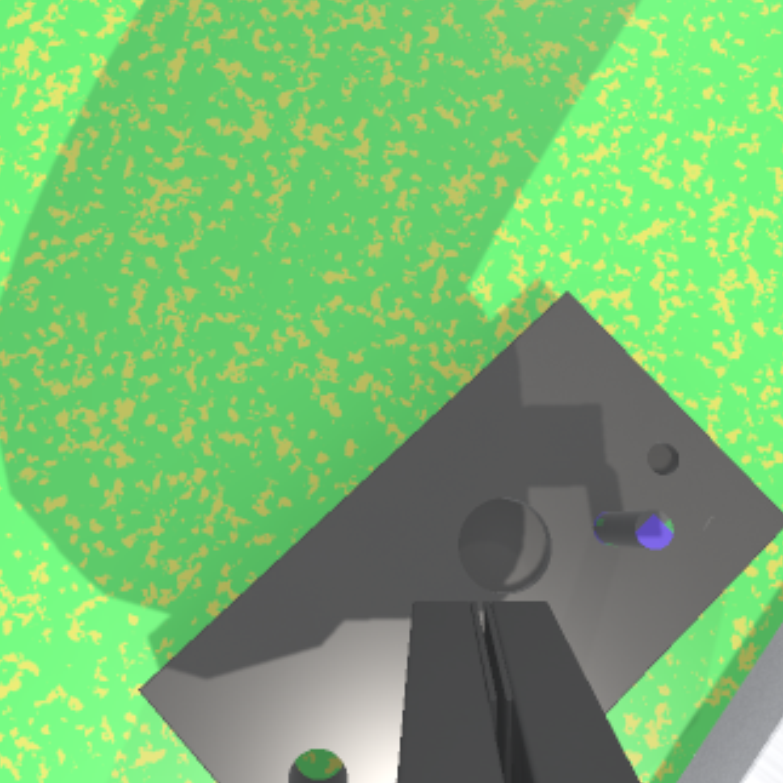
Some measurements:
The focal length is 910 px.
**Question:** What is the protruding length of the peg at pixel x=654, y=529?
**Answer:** 28 millimeters

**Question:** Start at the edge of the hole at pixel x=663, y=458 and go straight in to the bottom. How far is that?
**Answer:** 4 millimeters

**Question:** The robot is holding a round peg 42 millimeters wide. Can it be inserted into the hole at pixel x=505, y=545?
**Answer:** No

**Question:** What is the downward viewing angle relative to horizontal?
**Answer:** 81 deg

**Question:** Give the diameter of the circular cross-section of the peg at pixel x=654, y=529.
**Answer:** 7 millimeters

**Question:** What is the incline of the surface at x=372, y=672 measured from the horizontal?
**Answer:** 0 deg

